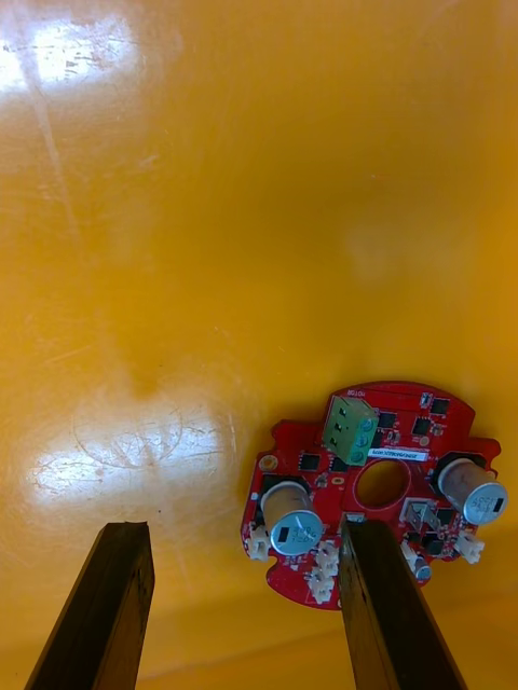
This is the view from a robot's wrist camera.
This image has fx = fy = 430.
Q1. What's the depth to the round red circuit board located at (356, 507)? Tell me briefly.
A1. That's 14.7 cm.

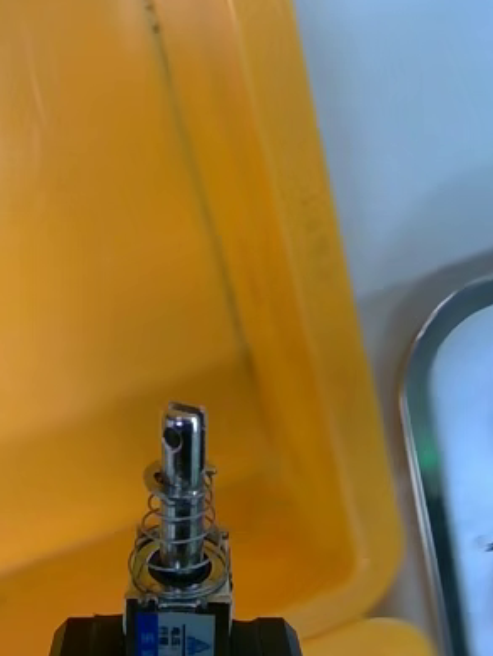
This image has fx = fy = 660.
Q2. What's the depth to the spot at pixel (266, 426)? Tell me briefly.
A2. That's 26.5 cm.

